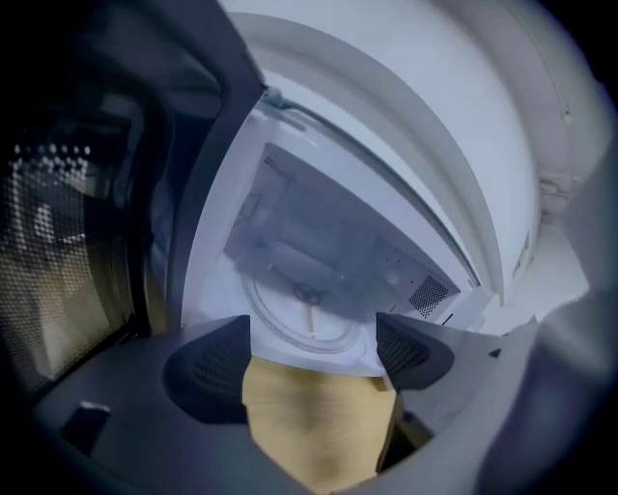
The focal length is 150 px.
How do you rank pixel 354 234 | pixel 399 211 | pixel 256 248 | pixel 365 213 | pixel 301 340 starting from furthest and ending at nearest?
pixel 354 234, pixel 256 248, pixel 301 340, pixel 365 213, pixel 399 211

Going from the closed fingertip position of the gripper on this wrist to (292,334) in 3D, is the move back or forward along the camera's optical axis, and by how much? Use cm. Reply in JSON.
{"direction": "forward", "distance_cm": 6.6}

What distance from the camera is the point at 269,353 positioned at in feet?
0.479

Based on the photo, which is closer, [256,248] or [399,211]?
[399,211]

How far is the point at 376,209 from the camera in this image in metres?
0.100

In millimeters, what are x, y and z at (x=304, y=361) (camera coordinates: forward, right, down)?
(156, -9, 146)

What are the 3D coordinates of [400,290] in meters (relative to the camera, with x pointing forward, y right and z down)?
(0.248, 0.170, 0.085)

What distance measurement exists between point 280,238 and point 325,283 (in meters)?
0.166

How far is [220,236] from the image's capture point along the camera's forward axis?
4.19 inches

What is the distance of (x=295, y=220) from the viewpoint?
0.365m

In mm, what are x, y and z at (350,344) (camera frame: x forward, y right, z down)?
(217, 66, 168)

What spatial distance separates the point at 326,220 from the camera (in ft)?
1.215

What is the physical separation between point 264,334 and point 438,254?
0.690ft

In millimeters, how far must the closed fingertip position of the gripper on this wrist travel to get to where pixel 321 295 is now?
202

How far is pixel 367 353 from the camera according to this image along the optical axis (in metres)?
0.215

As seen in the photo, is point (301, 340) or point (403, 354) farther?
point (301, 340)

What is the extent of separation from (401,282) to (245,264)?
11.60 inches

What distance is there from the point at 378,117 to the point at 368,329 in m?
0.732

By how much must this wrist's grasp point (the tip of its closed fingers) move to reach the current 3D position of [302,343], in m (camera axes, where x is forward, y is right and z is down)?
(0.061, -0.020, 0.075)

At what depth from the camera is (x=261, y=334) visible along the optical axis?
0.152 m

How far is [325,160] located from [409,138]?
705mm

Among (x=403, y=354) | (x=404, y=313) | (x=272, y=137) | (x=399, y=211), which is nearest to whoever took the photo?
(x=403, y=354)

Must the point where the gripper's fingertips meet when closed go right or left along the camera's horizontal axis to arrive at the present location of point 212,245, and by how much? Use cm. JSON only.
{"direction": "left", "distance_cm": 8.5}

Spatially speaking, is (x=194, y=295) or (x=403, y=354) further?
(x=194, y=295)

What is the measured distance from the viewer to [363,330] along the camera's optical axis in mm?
268

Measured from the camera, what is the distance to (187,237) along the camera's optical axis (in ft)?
0.231

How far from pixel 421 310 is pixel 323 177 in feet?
0.808
